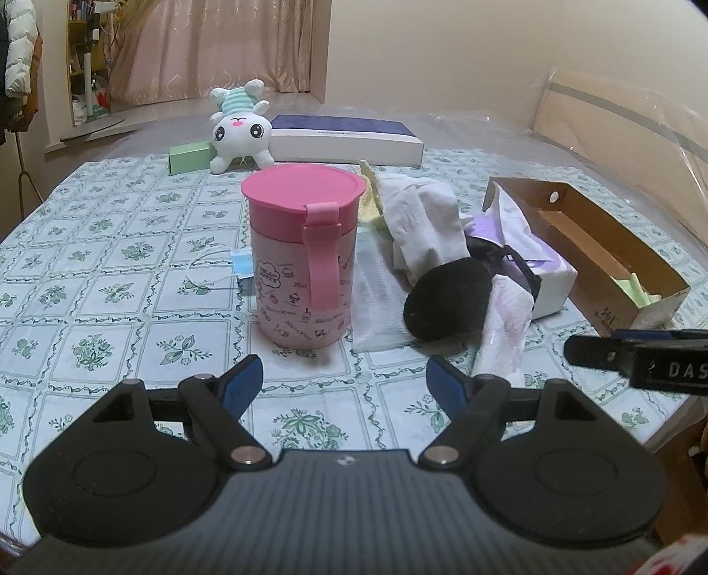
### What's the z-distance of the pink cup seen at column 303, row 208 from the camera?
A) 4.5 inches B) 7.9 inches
B

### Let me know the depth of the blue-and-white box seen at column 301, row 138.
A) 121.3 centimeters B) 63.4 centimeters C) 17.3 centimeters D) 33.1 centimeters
B

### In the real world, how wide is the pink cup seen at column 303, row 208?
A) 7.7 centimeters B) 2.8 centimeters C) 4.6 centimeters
A

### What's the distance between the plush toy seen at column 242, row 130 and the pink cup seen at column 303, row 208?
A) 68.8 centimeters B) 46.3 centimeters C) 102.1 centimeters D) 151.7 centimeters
B

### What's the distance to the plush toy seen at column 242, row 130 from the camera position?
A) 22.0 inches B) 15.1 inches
A

